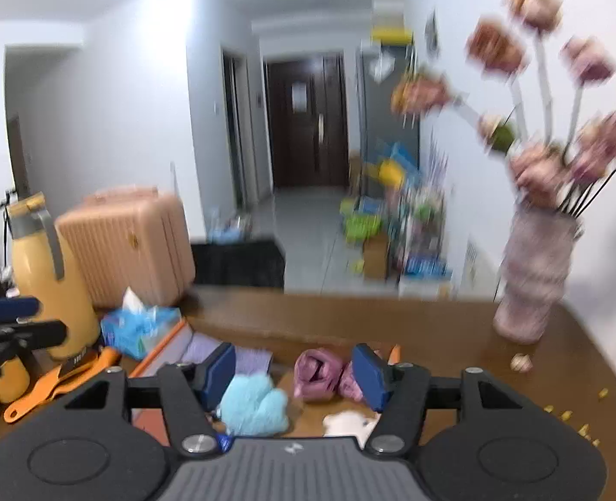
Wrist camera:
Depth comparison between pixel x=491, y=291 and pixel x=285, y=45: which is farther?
Pixel x=285, y=45.
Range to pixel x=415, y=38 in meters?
2.27 metres.
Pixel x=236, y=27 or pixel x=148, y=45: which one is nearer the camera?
Pixel x=148, y=45.
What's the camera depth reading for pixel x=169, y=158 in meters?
2.68 metres.
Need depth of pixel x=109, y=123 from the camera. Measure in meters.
2.60 metres.
